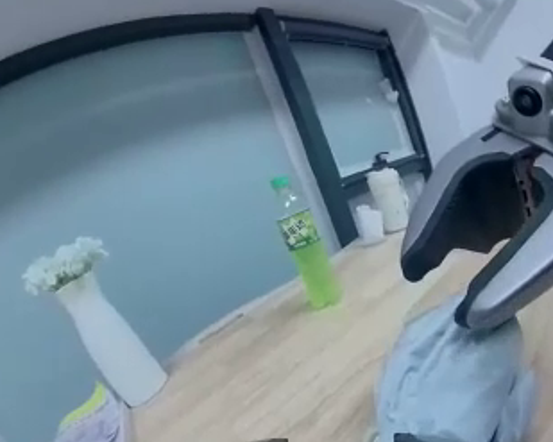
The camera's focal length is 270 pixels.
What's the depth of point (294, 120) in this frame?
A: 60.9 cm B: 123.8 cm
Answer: B
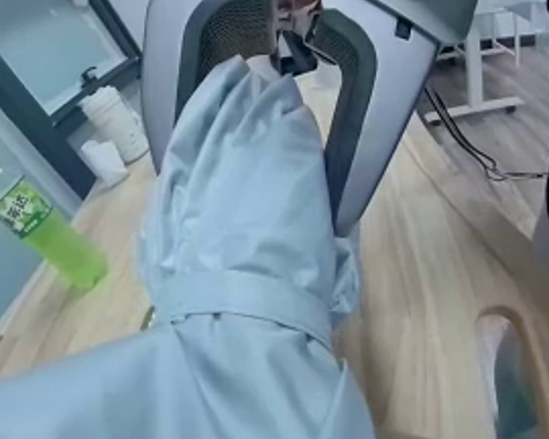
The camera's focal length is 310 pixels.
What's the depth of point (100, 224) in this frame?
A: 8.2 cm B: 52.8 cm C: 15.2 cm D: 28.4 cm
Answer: B
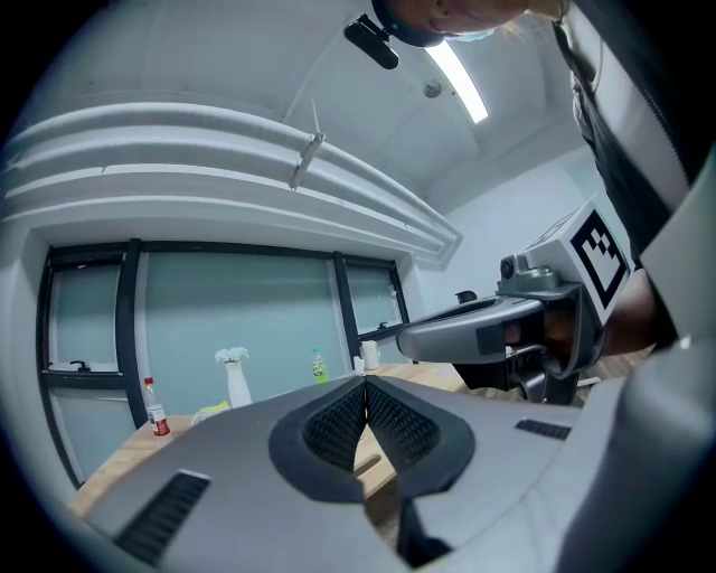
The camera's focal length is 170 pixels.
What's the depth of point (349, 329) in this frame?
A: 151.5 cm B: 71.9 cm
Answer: A
